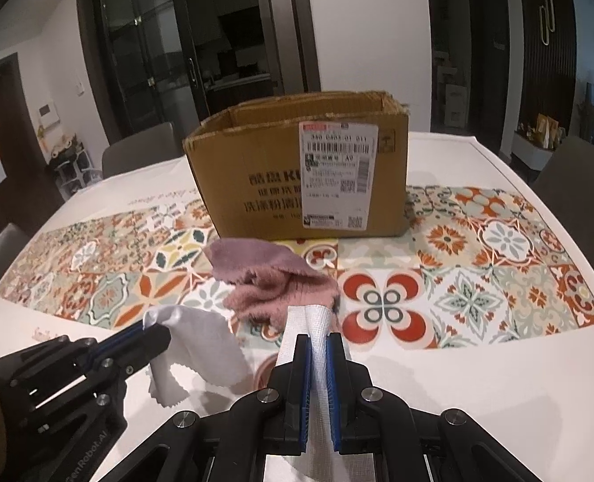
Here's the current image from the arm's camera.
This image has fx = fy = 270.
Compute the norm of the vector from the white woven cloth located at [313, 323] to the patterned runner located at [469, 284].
Best guess: 0.201 m.
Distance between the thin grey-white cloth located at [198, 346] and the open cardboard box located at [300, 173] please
About 0.192 m.
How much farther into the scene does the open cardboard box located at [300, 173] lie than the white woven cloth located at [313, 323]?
The gap is 0.141 m.
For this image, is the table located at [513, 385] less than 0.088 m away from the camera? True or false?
false
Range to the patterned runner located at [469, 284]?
I'd say 0.240 m.
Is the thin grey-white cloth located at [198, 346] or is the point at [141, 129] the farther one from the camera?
The point at [141, 129] is the more distant one.
